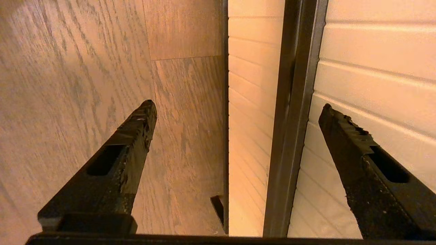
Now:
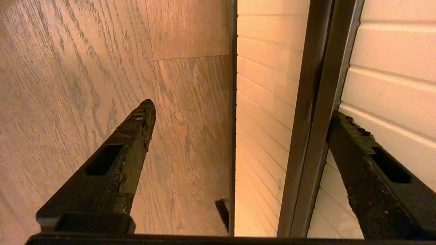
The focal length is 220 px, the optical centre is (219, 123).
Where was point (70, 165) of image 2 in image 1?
[70, 161]
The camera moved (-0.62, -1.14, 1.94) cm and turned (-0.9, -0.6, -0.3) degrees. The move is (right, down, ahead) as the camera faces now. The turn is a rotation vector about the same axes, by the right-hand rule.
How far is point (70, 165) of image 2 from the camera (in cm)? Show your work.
Match in image 1: (70, 161)
Lens distortion: small
With the camera's turn undone = (70, 161) rotated by (0.9, 0.6, 0.3) degrees = (74, 156)
Shift in y = 156 - 165 = -9 px, too small to triangulate
Depth ~ 37.5 cm
